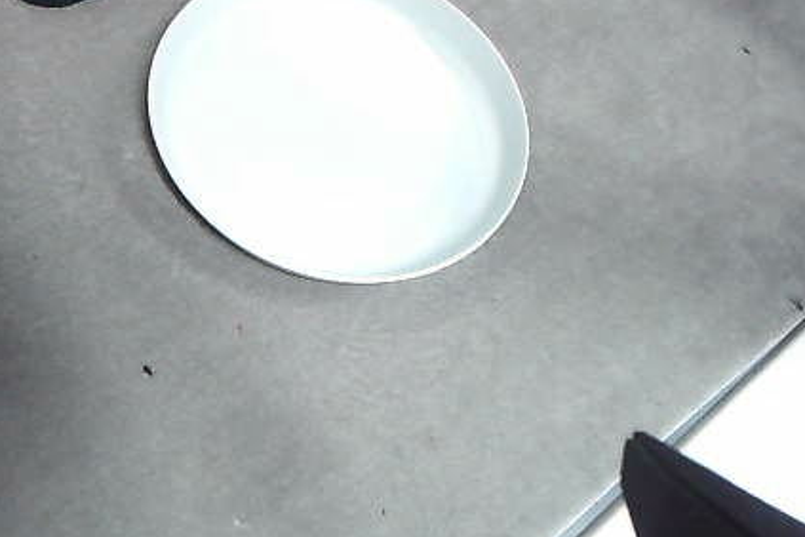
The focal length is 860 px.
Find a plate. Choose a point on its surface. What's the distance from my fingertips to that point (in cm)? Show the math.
Where the fingertips would meet: at (314, 461), depth ≈ 12.3 cm
Plate: at (337, 119), depth ≈ 43.0 cm
Forward = object depth - fingertip depth = 43.0 - 12.3 = 30.7 cm
Right of the fingertips ≈ 1.4 cm
Down from the fingertips ≈ -9.7 cm
Straight-line distance = √(forward² + right² + down²) = √(30.7² + 1.4² + (-9.7)²) = 32.2 cm
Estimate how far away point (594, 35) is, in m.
0.494
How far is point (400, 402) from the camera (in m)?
0.375
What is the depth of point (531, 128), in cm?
45.5
